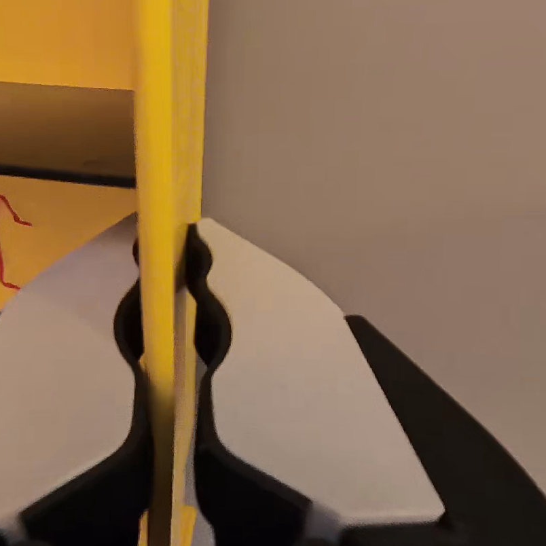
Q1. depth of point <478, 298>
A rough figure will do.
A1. about 8 inches

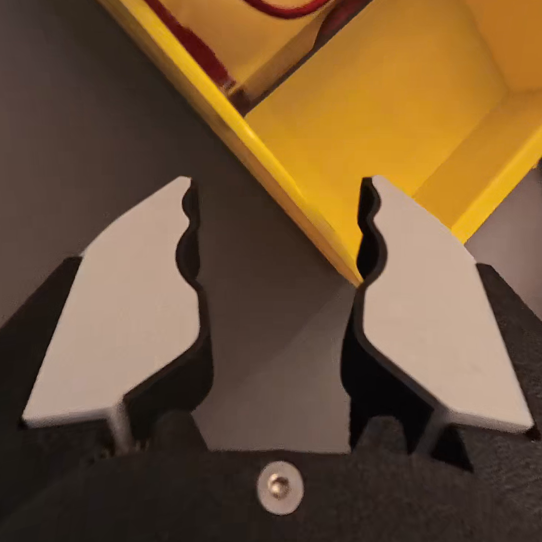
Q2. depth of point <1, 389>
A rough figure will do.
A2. about 3 inches

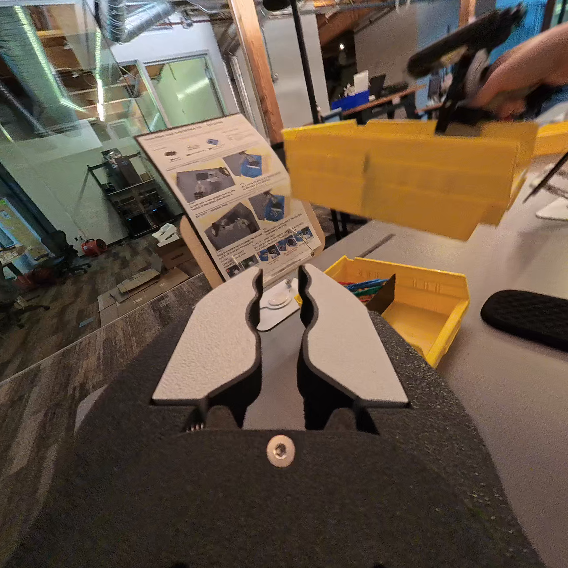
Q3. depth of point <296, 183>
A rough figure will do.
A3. about 16 inches

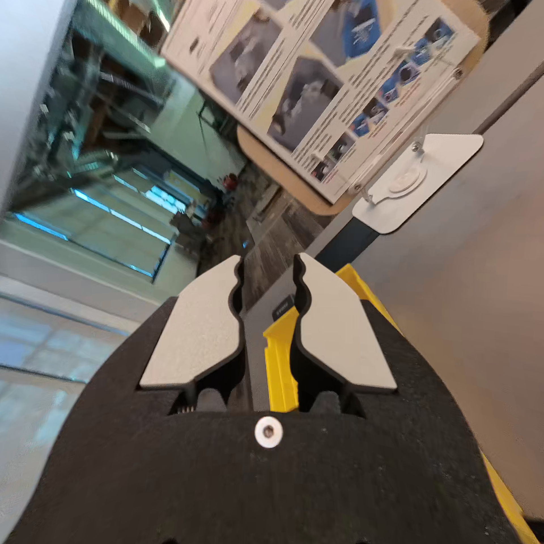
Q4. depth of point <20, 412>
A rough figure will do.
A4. about 74 inches

